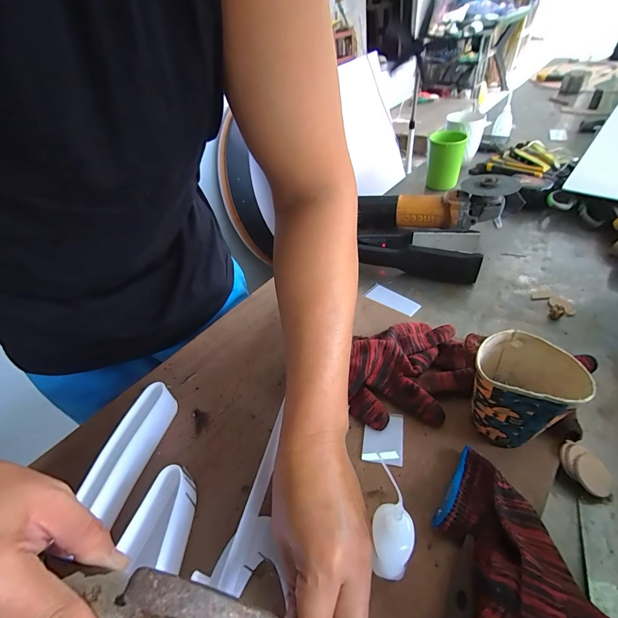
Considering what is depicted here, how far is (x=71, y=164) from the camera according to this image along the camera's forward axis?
8.21 inches

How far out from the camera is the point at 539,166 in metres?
0.674

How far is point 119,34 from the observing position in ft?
0.584

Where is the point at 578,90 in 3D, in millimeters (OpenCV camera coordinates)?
(857, -693, 1060)

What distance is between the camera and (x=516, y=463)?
30.6cm

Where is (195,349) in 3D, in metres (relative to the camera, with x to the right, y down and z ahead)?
(-0.153, 0.054, 0.450)

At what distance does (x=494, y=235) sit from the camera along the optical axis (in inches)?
23.62

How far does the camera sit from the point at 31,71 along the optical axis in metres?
0.168

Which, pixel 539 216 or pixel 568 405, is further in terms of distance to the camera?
pixel 539 216

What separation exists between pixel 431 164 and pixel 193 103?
0.618 m

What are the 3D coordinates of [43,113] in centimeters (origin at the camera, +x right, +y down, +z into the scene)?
(-14.4, -10.6, 18.2)

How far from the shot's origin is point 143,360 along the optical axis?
51.7 centimetres

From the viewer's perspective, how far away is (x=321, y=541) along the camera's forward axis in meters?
0.215

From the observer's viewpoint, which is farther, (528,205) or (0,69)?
(528,205)

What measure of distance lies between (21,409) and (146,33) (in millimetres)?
1223

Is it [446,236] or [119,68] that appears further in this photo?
[446,236]

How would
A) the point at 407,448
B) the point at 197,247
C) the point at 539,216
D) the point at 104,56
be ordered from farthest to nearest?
the point at 539,216, the point at 197,247, the point at 407,448, the point at 104,56

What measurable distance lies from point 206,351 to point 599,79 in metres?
1.562

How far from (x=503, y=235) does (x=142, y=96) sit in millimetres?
590

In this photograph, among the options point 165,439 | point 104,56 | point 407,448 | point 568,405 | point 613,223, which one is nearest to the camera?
point 104,56

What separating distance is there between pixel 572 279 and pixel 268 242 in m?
0.995

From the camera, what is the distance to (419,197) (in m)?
0.593

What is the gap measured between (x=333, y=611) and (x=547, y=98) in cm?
142.6
